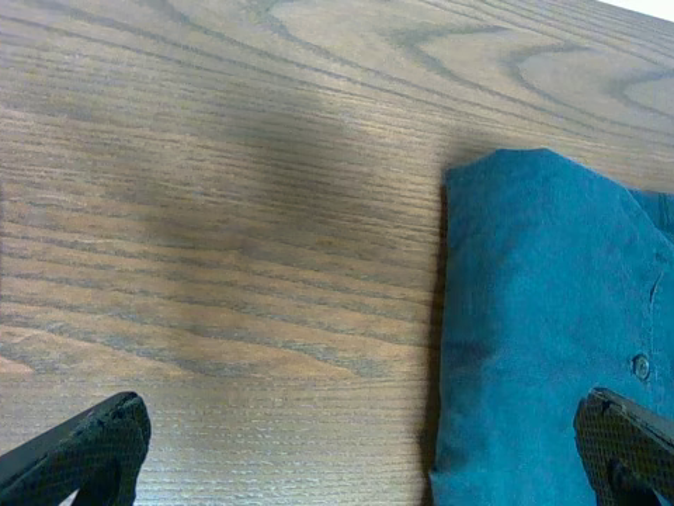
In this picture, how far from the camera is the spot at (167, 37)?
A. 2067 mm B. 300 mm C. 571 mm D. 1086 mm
B
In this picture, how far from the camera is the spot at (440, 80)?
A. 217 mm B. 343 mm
B
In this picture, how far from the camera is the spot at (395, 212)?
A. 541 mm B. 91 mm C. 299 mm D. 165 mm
C
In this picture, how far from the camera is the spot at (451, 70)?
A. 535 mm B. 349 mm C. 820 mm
B
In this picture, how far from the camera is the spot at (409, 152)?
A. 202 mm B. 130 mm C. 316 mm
C
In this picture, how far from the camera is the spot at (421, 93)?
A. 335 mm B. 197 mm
A
